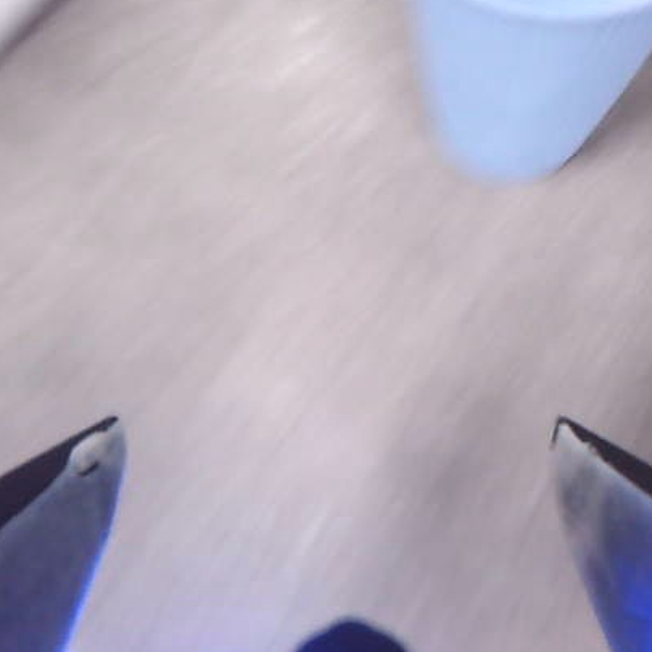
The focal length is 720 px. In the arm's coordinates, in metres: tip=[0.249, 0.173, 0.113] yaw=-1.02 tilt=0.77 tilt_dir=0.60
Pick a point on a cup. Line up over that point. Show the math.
Cup: pixel (543, 34)
Where the gripper would land: (350, 506)
Offset right in the picture ≈ 0.046 m
Offset up in the picture ≈ 0.095 m
Picture right, in the arm's axes = (cos(yaw), sin(yaw)) = (cos(-1.02), sin(-1.02)) = (0.523, -0.852)
Picture up, in the arm's axes = (-sin(yaw), cos(yaw)) = (0.852, 0.523)
Move = offset right × picture right + offset up × picture up = 0.046 × (0.523, -0.852) + 0.095 × (0.852, 0.523) = (0.105, 0.010) m
Target = tip + move = (0.249, 0.173) + (0.105, 0.010) = (0.354, 0.183) m
Distance to move = √(0.105² + 0.010²) = 0.105 m
Lined up before the move (within 0.02 m)? 0.105 ≥ 0.02, so no
